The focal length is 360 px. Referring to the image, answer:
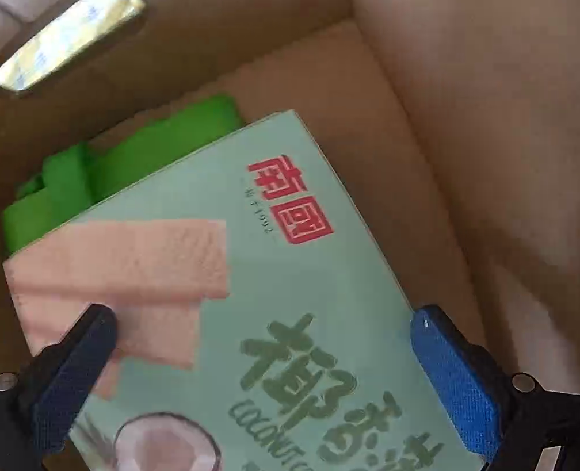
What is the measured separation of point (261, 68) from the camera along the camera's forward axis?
174mm

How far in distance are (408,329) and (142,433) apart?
4.00 inches

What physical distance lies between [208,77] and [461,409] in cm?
19.3

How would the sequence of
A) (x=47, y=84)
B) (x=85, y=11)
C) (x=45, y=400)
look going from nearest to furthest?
(x=45, y=400)
(x=85, y=11)
(x=47, y=84)

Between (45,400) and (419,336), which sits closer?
(45,400)

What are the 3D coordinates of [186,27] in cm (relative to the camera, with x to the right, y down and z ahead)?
(-5.8, -11.9, 17.1)

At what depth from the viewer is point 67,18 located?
12.5 cm

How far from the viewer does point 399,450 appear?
107mm

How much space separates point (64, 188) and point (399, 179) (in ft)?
0.591

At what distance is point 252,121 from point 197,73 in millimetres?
48

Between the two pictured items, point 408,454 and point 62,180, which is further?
point 62,180

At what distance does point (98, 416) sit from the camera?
0.108 metres

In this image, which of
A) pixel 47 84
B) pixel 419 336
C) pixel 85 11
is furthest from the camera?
pixel 47 84

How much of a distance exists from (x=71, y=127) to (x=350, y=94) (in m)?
0.190

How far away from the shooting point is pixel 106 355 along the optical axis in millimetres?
97

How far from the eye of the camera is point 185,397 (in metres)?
0.109

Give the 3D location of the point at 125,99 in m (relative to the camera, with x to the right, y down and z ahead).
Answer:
(-0.107, -0.088, 0.202)

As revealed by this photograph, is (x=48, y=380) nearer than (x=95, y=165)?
Yes

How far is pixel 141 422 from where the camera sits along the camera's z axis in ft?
0.353

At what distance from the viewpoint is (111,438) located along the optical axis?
10.7 cm

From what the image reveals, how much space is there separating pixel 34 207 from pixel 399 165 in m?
0.207

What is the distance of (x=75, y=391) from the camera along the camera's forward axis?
75mm

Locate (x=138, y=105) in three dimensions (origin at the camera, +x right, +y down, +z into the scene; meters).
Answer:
(-0.097, -0.083, 0.203)
